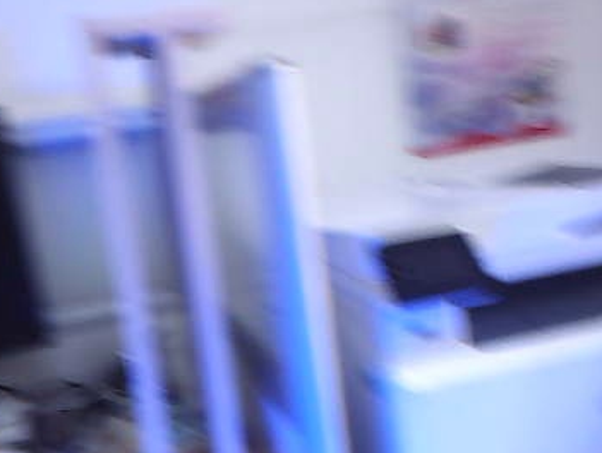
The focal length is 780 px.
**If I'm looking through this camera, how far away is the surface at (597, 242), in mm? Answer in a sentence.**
The surface at (597, 242) has a depth from the camera of 771 mm.

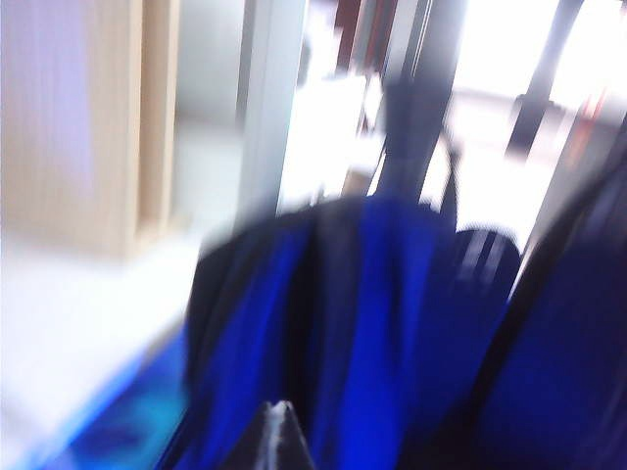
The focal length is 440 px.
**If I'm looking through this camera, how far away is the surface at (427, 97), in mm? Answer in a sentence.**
The surface at (427, 97) has a depth from the camera of 751 mm.

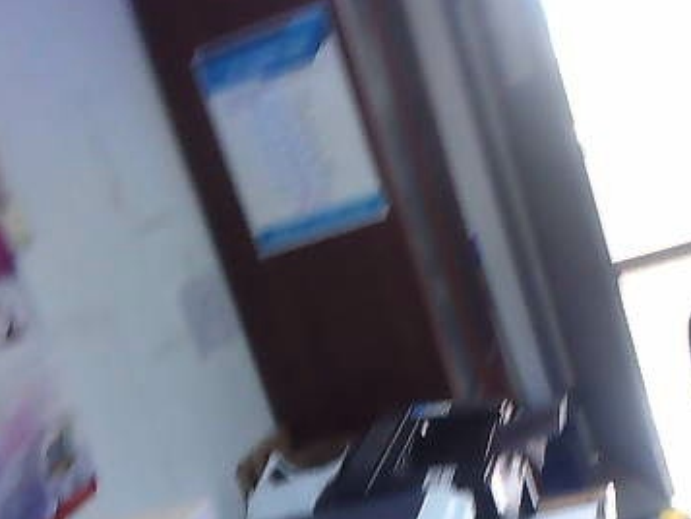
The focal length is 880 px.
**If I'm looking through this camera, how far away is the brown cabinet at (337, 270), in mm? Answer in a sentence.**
The brown cabinet at (337, 270) has a depth from the camera of 2030 mm.

